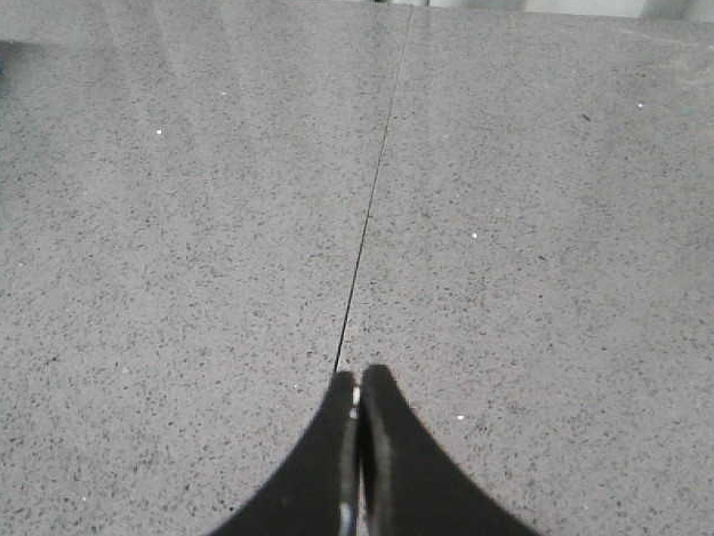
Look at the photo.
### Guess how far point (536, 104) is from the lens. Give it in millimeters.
500 mm

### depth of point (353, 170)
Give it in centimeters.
44.6 cm

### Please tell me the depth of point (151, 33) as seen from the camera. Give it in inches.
23.4 in

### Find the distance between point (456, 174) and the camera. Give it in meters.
0.441 m

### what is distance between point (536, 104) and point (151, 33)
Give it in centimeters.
40.1 cm

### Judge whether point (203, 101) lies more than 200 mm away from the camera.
Yes

